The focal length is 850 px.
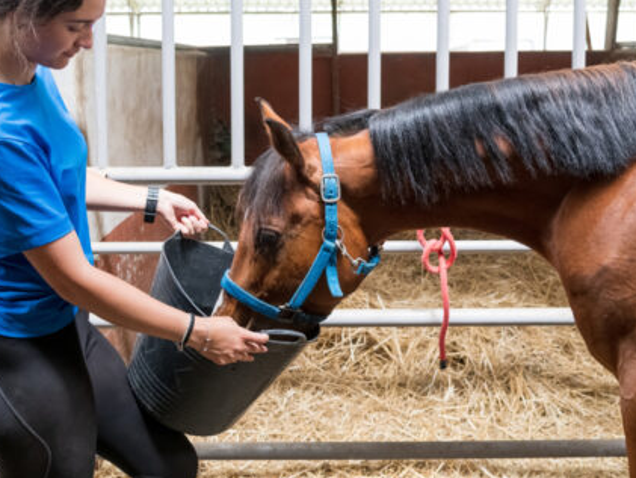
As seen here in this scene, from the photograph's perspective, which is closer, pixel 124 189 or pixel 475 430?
pixel 124 189

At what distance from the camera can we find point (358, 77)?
5.54 meters

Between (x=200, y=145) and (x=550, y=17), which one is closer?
(x=200, y=145)

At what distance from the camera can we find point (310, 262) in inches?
58.6

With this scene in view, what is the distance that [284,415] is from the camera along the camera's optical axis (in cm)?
305

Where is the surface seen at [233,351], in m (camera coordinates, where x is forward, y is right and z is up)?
(1.40, -0.14, -0.19)

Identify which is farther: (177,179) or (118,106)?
(118,106)

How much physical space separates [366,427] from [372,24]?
1.45 metres

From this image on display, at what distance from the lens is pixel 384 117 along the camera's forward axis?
1.53 meters

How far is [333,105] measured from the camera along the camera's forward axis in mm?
5490

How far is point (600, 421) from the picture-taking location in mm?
2988

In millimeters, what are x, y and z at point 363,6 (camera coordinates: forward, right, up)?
(9891, 531, 2710)

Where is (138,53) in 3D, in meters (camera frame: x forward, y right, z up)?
(3.53, -0.74, 0.77)

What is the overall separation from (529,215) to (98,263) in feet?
5.51

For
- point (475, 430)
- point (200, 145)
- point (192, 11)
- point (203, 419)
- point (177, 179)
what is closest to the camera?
point (203, 419)

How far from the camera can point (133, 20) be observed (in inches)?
401

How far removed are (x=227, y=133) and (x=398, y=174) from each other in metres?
4.05

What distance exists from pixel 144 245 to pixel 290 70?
11.9ft

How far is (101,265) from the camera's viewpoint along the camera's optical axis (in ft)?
9.29

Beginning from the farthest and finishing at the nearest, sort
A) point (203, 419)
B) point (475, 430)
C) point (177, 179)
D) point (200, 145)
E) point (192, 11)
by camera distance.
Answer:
point (192, 11), point (200, 145), point (475, 430), point (177, 179), point (203, 419)

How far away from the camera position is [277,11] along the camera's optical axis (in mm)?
9996

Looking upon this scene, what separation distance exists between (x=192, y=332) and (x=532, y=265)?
123 inches

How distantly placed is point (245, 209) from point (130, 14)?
26.7 feet
